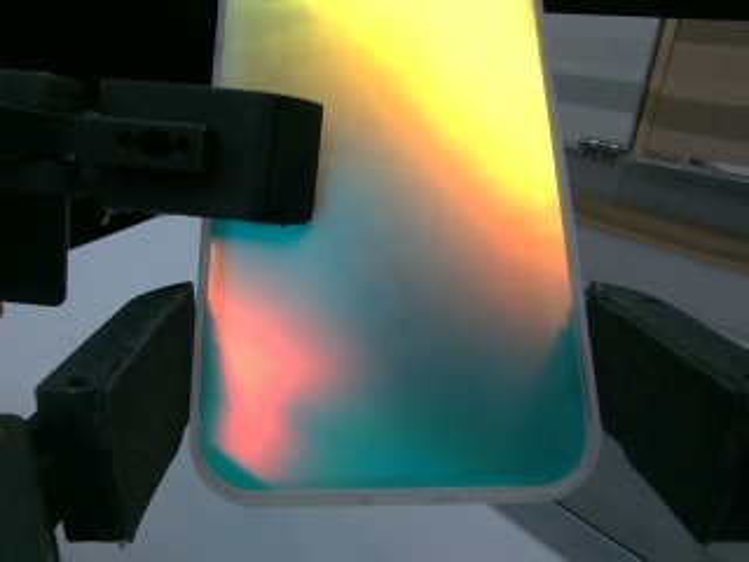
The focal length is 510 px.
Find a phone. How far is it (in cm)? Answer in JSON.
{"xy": [396, 382], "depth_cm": 8.3}
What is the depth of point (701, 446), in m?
0.07
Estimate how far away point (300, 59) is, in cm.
10.5
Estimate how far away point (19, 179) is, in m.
0.08
